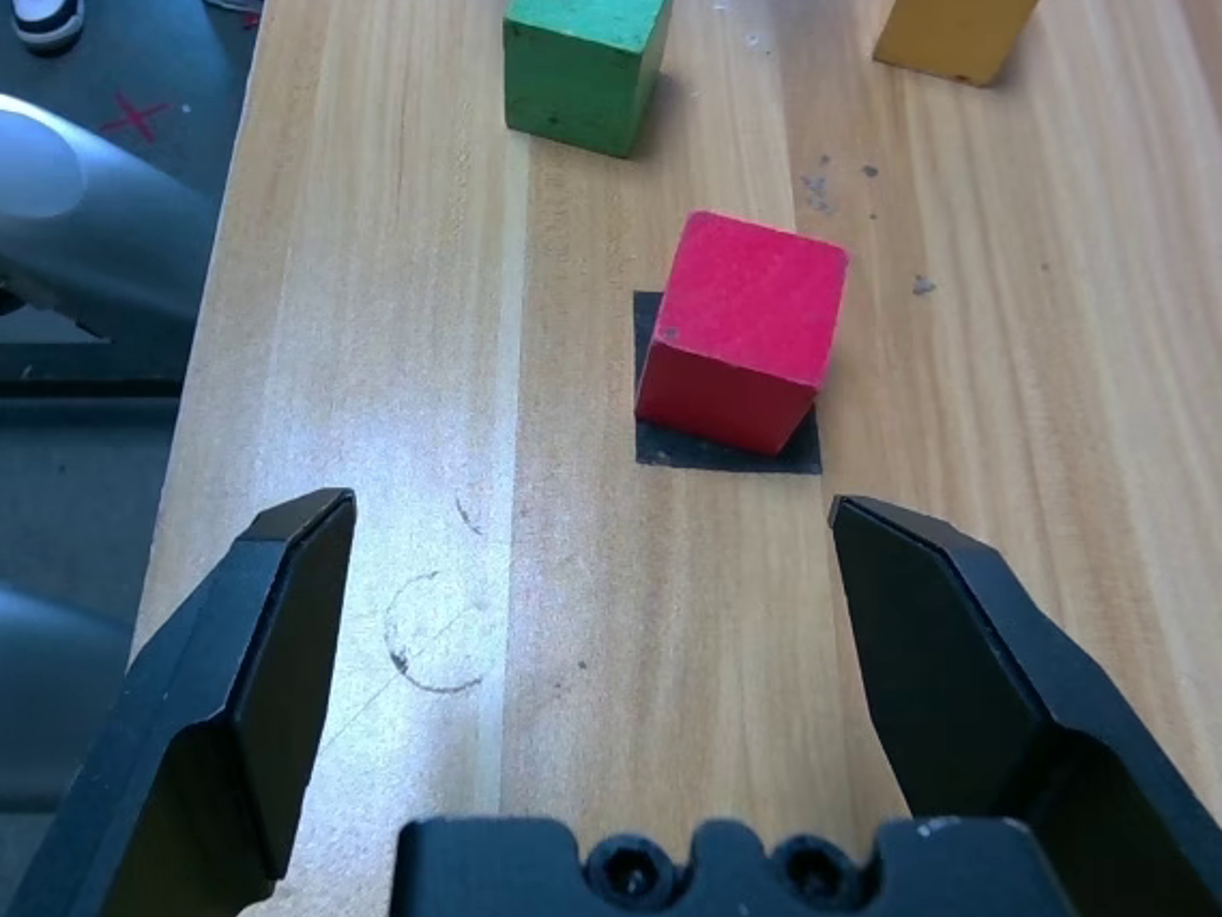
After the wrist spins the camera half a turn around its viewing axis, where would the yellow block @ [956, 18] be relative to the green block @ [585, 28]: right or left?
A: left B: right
A
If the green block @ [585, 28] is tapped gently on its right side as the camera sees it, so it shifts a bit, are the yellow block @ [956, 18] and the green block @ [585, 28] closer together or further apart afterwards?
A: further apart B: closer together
A
